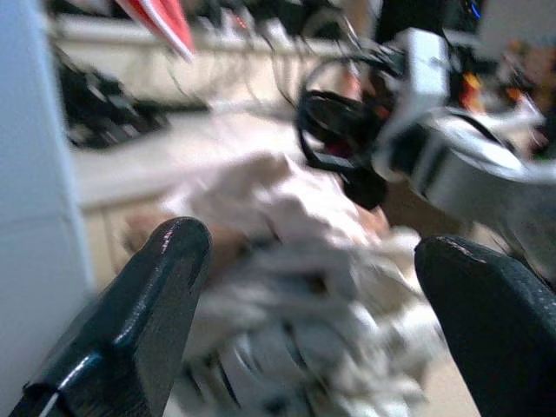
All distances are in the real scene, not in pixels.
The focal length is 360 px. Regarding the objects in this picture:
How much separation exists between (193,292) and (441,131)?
0.22 meters

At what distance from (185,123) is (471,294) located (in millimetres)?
861

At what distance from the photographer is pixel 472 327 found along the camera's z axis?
0.256 ft

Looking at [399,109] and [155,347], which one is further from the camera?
[399,109]

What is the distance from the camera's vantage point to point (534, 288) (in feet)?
0.22

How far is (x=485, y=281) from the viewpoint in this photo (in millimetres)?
74

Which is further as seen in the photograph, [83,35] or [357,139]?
[83,35]

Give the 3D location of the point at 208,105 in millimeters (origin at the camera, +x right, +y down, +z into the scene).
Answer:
(-189, -265, 918)

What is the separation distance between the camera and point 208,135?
83.2 cm

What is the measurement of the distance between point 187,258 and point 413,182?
22.2 centimetres

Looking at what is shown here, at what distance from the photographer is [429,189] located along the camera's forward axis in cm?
25.8

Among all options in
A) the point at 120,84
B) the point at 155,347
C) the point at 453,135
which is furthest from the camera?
the point at 120,84

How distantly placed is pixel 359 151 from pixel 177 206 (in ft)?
0.77

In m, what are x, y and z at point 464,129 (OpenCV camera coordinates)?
(0.132, -0.056, 0.253)

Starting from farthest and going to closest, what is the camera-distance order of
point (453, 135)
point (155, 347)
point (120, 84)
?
point (120, 84)
point (453, 135)
point (155, 347)

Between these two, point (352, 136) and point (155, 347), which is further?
point (352, 136)

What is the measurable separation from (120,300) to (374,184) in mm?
260

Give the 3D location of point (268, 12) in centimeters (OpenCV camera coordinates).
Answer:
(-3.3, -50.0, 90.3)

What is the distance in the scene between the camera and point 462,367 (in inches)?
3.21

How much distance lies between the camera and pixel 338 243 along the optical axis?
0.963ft

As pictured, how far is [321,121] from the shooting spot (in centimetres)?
30.6

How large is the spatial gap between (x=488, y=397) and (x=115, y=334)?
0.242 ft

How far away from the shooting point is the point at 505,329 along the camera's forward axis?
0.07 metres
